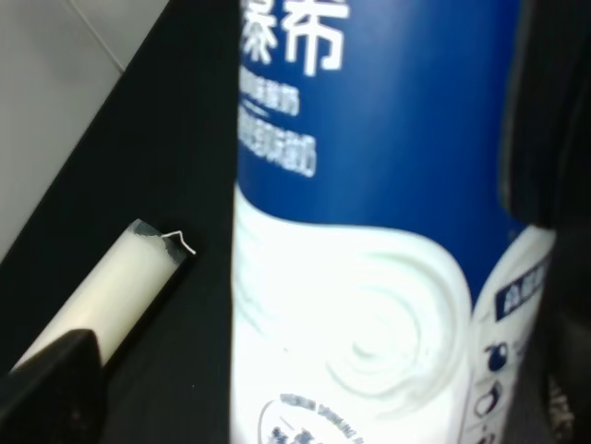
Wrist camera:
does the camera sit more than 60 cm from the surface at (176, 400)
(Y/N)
N
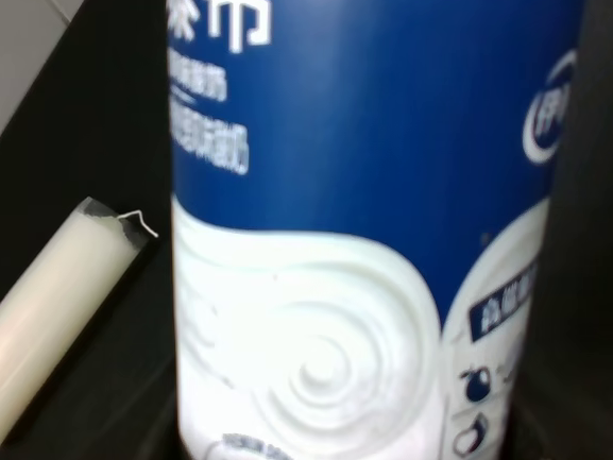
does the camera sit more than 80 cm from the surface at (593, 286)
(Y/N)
N
